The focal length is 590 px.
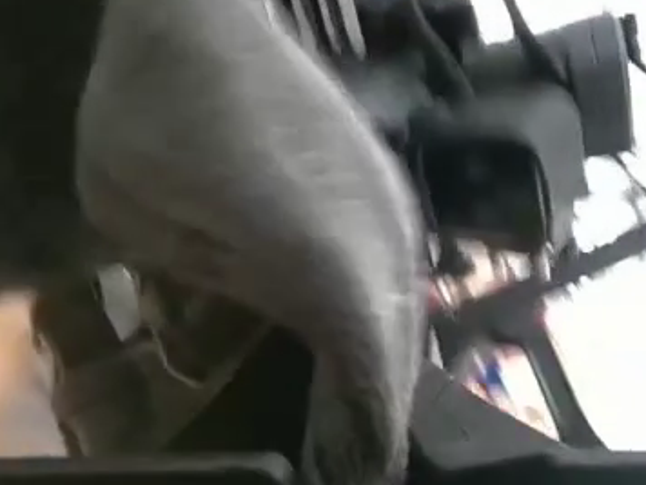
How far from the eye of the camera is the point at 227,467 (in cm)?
3.5

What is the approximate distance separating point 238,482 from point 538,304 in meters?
0.603

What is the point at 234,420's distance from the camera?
6.5 cm

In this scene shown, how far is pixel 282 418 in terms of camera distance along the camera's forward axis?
66 mm

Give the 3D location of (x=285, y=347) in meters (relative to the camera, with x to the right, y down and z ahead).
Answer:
(-0.006, 0.015, 0.083)

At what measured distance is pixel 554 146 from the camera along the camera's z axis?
0.673 feet

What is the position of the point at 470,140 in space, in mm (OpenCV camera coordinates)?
(49, -35, 205)

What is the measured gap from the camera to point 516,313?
1.971 ft

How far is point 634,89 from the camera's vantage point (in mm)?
240

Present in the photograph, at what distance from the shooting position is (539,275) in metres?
0.596

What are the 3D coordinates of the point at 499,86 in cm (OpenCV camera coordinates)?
(7.0, -6.3, 24.2)

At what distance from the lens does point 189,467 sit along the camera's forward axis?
0.035 m

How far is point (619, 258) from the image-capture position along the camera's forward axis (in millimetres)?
584
